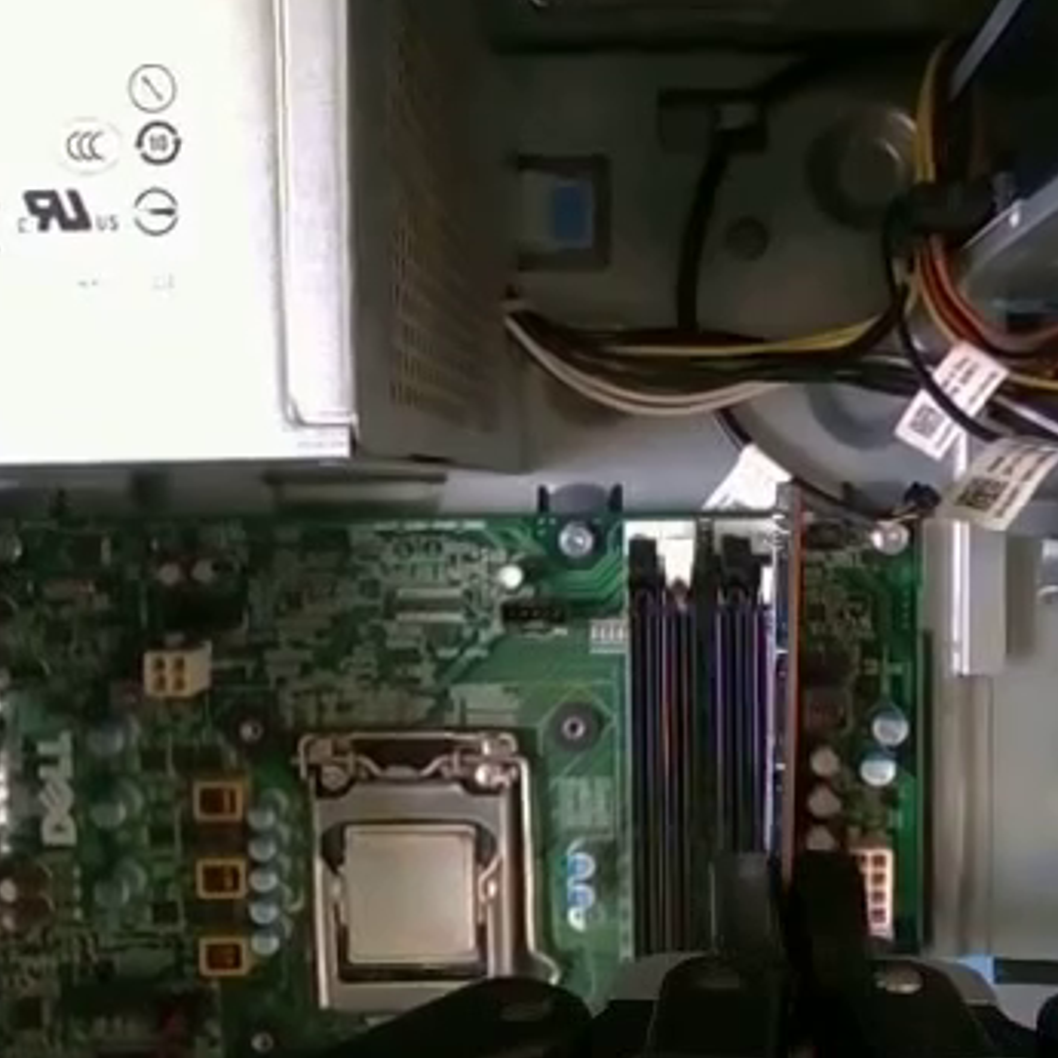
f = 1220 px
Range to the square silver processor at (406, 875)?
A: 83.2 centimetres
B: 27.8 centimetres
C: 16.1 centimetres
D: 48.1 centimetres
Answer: B
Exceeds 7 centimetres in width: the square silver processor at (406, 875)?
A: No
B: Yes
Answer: A
